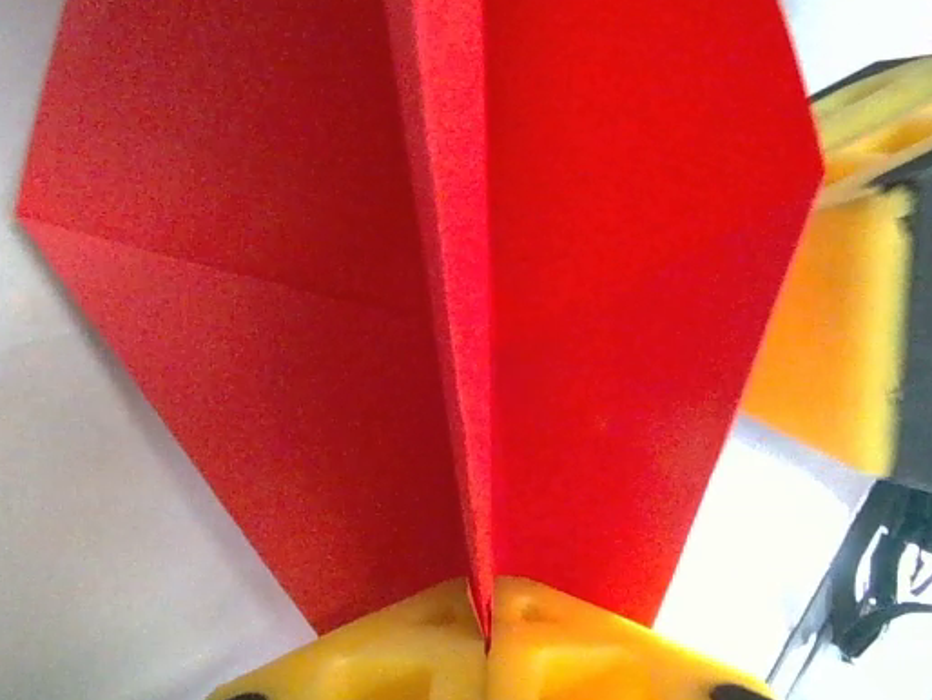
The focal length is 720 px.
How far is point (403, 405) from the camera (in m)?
0.085
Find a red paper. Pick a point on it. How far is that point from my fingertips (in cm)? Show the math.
Where the fingertips would meet: pixel (489, 614), depth ≈ 9.4 cm
Red paper: pixel (265, 227), depth ≈ 7.6 cm
Forward = object depth - fingertip depth = 7.6 - 9.4 = -1.8 cm
Right of the fingertips ≈ -2.4 cm
Down from the fingertips ≈ -4.8 cm
Distance = √(forward² + right² + down²) = √((-1.8)² + (-2.4)² + (-4.8)²) = 5.7 cm
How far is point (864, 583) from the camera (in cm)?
31.8
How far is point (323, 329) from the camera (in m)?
0.081
